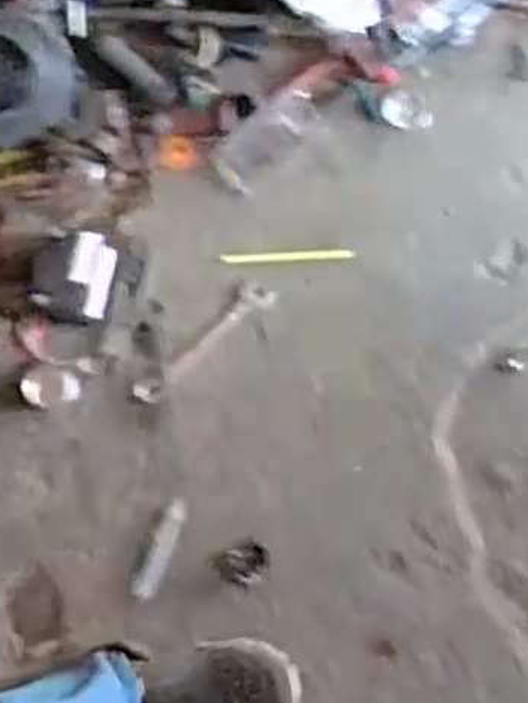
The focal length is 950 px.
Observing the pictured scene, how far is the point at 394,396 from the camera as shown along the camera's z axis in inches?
50.52

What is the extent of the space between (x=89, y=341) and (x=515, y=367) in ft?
1.879

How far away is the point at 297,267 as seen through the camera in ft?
4.262

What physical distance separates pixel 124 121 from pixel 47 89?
0.367 ft

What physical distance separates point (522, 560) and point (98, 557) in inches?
21.82

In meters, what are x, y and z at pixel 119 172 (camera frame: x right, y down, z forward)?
(-0.201, -0.249, 1.309)

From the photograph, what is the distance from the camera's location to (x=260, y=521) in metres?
1.287

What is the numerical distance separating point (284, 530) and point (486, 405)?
0.316m

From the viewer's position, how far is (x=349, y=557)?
1.268m

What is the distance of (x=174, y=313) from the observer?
1.297 metres

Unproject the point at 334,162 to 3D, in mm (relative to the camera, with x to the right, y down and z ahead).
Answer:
(99, -268, 1325)

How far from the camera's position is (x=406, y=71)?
1.307m

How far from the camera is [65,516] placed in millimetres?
1293

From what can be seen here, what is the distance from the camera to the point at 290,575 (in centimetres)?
127.4

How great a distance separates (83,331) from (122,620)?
380 mm

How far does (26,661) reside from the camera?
1.270 metres

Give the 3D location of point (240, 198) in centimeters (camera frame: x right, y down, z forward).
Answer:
(-3.3, -21.6, 132.6)

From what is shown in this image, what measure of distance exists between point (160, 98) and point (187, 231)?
189 millimetres
